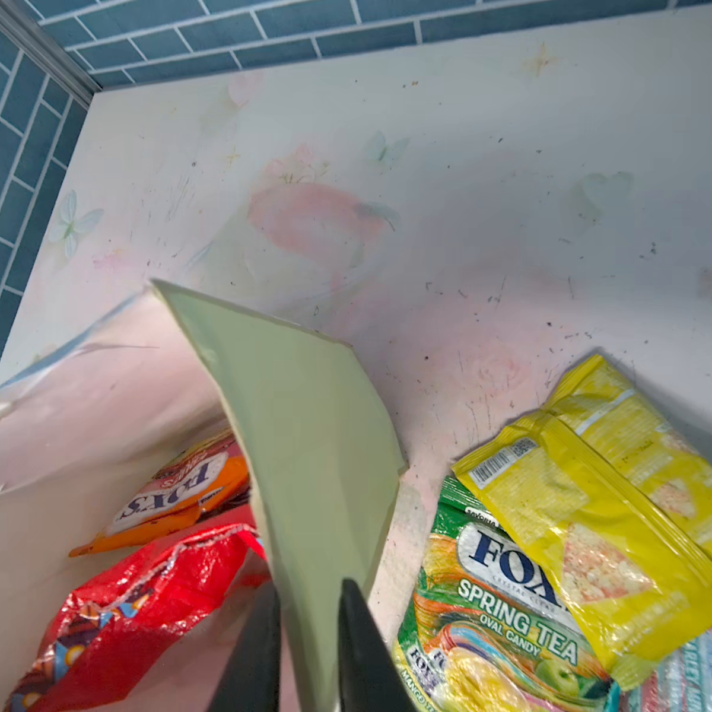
To drag a cursor across this photo from the orange pack at x=199, y=485 to the yellow packet at x=658, y=542, which way would you move the mouse, left or right? Answer: right
Seen from behind a backlit sign showing this photo, does the orange pack at x=199, y=485 appear to the left or right of the yellow packet at x=658, y=542? Answer: right
